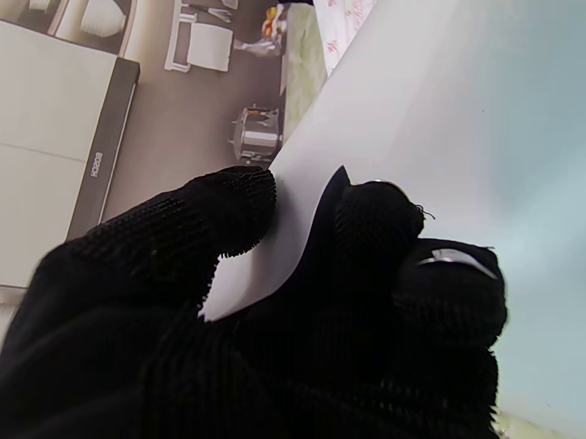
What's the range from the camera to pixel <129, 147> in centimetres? That's 61.4 centimeters.
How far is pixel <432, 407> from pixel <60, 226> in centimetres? Straight line: 62.8 centimeters.
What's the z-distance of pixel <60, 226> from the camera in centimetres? Roughly 52.7 centimeters from the viewpoint.
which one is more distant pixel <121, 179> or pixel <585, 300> That's pixel <121, 179>.
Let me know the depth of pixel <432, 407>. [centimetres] I'd say 6.6 centimeters.
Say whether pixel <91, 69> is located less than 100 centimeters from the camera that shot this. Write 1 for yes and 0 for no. 1
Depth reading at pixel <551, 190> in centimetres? I'd say 15.2 centimeters.
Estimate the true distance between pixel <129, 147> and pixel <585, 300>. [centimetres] I'd say 66.2 centimeters.
